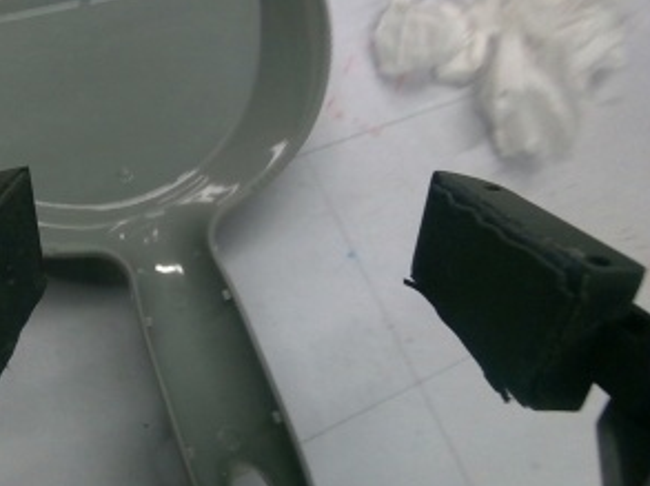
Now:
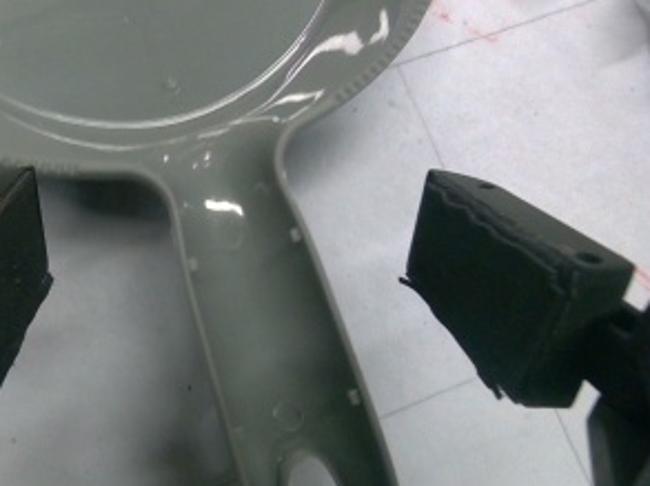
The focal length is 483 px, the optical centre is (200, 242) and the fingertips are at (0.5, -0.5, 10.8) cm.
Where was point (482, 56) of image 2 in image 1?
[369, 146]
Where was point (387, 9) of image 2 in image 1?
[295, 108]
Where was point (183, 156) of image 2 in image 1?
[135, 233]
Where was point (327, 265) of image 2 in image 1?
[253, 317]
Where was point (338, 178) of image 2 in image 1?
[261, 245]
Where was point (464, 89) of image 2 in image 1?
[357, 172]
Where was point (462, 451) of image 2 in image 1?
[371, 465]
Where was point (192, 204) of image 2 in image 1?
[145, 271]
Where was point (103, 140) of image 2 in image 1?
[67, 221]
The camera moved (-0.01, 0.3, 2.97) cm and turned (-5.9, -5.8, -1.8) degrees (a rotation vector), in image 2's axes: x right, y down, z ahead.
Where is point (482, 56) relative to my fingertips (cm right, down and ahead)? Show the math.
In image 1: (369, 146)
Lens distortion: small
Without the rotation = (369, 146) rotated by (5.9, 5.8, 1.8) degrees = (436, 94)
Parallax in x = 436 - 482 = -46 px
Pixels from centre = 436 - 200 = 236 px
Depth = (focal length × move right - pixels from centre × move ahead) / parallax = (483 × (-0.01) - 236 × 2.97) / (-46) = (-4.83 - 700.92) / (-46) = -705.75 / (-46) = 15.3 cm
Right of the camera = (x - centre x) × depth / focal length = (482 - 200) × 15.3 / 483 = 8.9 cm
Down from the camera = (y - centre y) × depth / focal length = (56 - 242) × 15.3 / 483 = -5.9 cm
From the fingertips = (right, down, depth) - fingertips = (8.9, -5.9, 15.3) - (0.5, -0.5, 10.8) = (8.4, -5.4, 4.5) cm
Would closing now pinch that exact spot? no
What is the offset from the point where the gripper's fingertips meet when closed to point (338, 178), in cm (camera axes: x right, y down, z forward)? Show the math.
In image 1: (261, 245)
Lens distortion: small
Without the rotation = (261, 245) rotated by (5.9, 5.8, 1.8) degrees = (313, 197)
Parallax in x = 313 - 338 = -25 px
Pixels from centre = 313 - 200 = 113 px
Depth = (focal length × move right - pixels from centre × move ahead) / parallax = (483 × (-0.01) - 113 × 2.97) / (-25) = (-4.83 - 335.61) / (-25) = -340.44 / (-25) = 13.6 cm
Right of the camera = (x - centre x) × depth / focal length = (338 - 200) × 13.6 / 483 = 3.9 cm
Down from the camera = (y - centre y) × depth / focal length = (178 - 242) × 13.6 / 483 = -1.8 cm
From the fingertips = (right, down, depth) - fingertips = (3.9, -1.8, 13.6) - (0.5, -0.5, 10.8) = (3.4, -1.3, 2.8) cm
Would closing now pinch that exact spot? no
